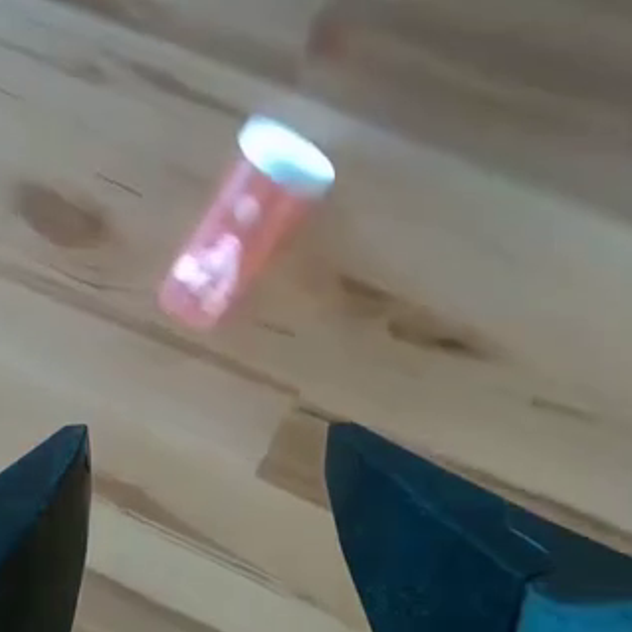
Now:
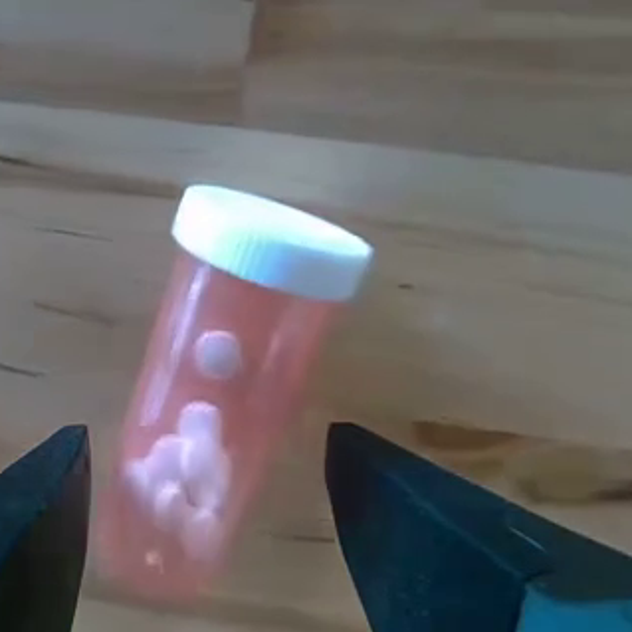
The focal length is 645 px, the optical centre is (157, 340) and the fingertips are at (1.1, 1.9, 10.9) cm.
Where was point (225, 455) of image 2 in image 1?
[237, 264]
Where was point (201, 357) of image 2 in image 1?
[236, 210]
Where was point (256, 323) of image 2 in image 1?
[267, 199]
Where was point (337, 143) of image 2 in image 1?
[343, 116]
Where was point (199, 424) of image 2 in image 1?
[226, 243]
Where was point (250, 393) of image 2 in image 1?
[257, 234]
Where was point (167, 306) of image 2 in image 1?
[224, 179]
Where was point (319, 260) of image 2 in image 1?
[311, 175]
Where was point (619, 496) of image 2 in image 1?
[444, 343]
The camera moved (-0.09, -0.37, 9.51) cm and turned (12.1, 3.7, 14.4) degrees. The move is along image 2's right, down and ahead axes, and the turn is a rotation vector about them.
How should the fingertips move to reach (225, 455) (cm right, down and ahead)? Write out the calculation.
Match in image 1: (237, 264)
Lens distortion: small
Corrected for the turn = (237, 264) rotated by (-12.1, -3.7, -14.4) degrees = (191, 387)
Disparity in y = 387 - 455 = -68 px
Pixels from centre = 387 - 340 = 47 px
Depth = (focal length × move down - pixels from centre × move ahead) / disparity = (645 × (-0.37) - 47 × 9.51) / (-68) = (-238.65 - 446.97) / (-68) = -685.62 / (-68) = 10.1 cm
Right of the camera = (x - centre x) × depth / focal length = (225 - 157) × 10.1 / 645 = 1.1 cm
Down from the camera = (y - centre y) × depth / focal length = (455 - 340) × 10.1 / 645 = 1.8 cm
From the fingertips = (right, down, depth) - fingertips = (1.1, 1.8, 10.1) - (1.1, 1.9, 10.9) = (0.0, -0.1, -0.8) cm
Between the fingers? yes
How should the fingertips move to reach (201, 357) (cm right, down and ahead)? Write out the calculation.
Match in image 1: (236, 210)
Lens distortion: small
Corrected for the turn = (236, 210) rotated by (-12.1, -3.7, -14.4) degrees = (176, 337)
Disparity in x = 176 - 201 = -25 px
Pixels from centre = 176 - 157 = 19 px
Depth = (focal length × move right - pixels from centre × move ahead) / disparity = (645 × (-0.09) - 19 × 9.51) / (-25) = (-58.05 - 180.69) / (-25) = -238.74 / (-25) = 9.5 cm
Right of the camera = (x - centre x) × depth / focal length = (201 - 157) × 9.5 / 645 = 0.6 cm
Down from the camera = (y - centre y) × depth / focal length = (357 - 340) × 9.5 / 645 = 0.3 cm
From the fingertips = (right, down, depth) - fingertips = (0.6, 0.3, 9.5) - (1.1, 1.9, 10.9) = (-0.5, -1.6, -1.4) cm
Between the fingers? no
